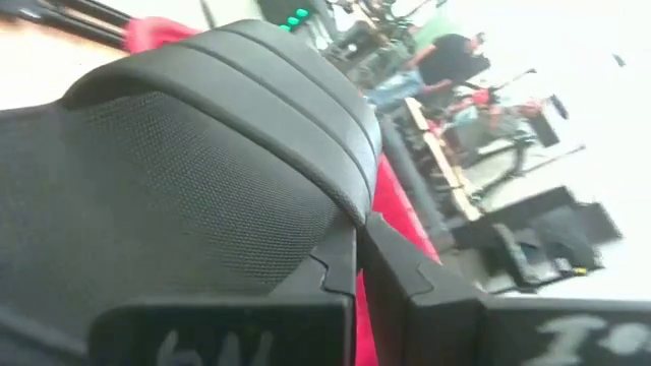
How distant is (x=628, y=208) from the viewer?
125.85 inches

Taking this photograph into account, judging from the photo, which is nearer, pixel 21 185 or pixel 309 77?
pixel 21 185

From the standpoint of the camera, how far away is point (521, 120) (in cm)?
343.5

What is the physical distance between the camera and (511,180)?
3.51 meters

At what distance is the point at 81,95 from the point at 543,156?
403.2cm

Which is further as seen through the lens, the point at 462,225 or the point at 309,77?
the point at 462,225

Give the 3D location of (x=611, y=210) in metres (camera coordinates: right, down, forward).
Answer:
(2.821, 0.291, 3.227)

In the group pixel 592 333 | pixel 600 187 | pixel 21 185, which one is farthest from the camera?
pixel 600 187

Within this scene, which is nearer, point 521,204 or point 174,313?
point 174,313

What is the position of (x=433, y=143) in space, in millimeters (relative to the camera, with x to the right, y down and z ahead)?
(1143, -397, 3489)

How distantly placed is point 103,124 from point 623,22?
4.51m

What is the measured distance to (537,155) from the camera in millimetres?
3403

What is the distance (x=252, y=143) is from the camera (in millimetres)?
100

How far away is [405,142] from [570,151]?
163.2 centimetres

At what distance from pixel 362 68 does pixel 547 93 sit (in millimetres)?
2030

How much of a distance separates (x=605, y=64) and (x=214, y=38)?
170.42 inches

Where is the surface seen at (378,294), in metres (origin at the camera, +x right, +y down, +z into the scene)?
(0.014, 0.029, 0.085)

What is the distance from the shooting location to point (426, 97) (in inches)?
148.73

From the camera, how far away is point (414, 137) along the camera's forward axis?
11.789ft

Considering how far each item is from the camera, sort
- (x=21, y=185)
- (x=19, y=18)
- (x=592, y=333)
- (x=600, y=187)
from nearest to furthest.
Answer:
(x=592, y=333)
(x=21, y=185)
(x=19, y=18)
(x=600, y=187)

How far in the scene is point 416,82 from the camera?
3832mm

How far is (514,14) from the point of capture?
3.56 meters

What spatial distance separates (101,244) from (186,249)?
21 millimetres
